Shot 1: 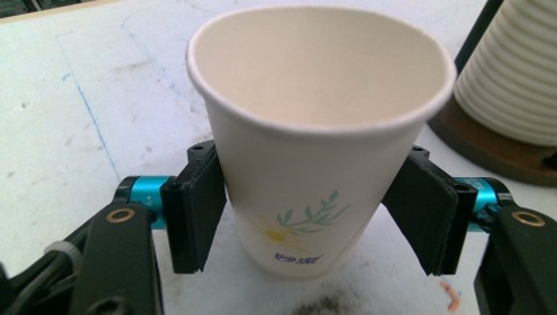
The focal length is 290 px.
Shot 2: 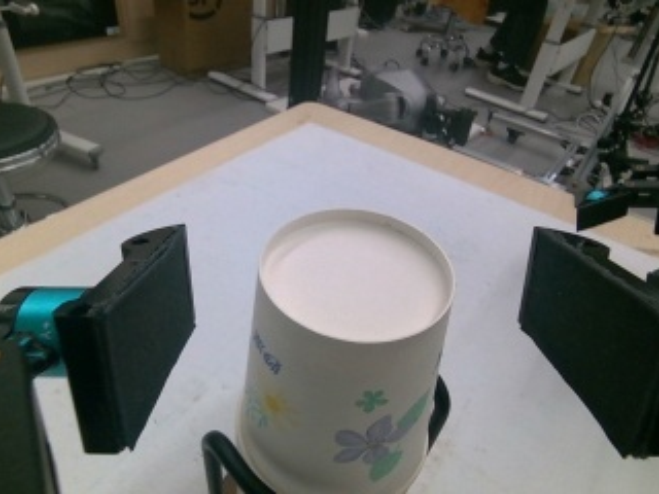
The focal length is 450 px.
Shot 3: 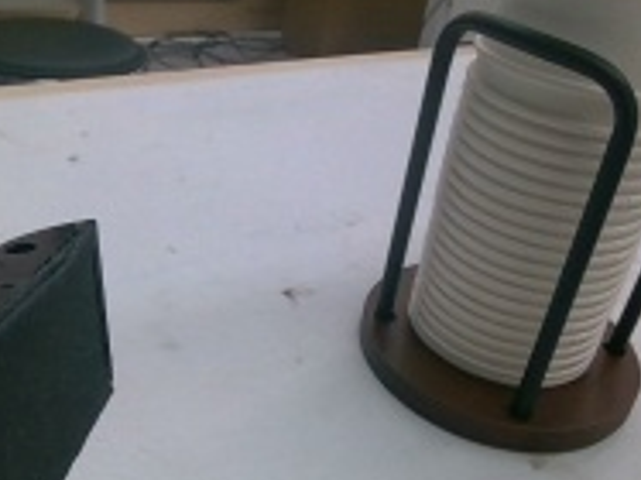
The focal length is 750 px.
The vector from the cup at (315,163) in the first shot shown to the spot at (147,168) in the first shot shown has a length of 12.2 centimetres.
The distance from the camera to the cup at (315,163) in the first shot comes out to 5.7 centimetres.
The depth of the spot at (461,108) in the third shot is 24.6 centimetres.
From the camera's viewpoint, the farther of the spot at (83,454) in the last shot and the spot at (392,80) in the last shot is the spot at (392,80) in the last shot.
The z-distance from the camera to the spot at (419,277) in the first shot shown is 11.9 centimetres.
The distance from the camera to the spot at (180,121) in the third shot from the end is 17.6 centimetres.
